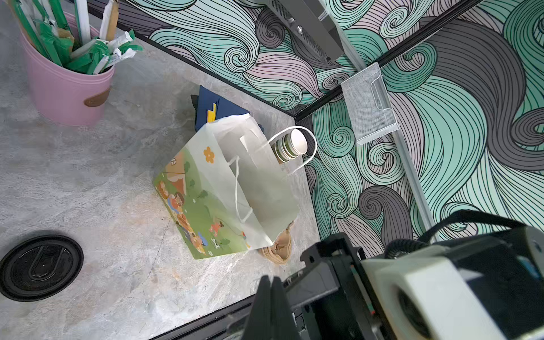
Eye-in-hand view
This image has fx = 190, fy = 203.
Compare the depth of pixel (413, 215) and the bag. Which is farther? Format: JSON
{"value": "pixel (413, 215)"}
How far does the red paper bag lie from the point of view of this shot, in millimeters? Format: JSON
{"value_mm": null}
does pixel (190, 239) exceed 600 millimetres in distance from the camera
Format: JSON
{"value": false}
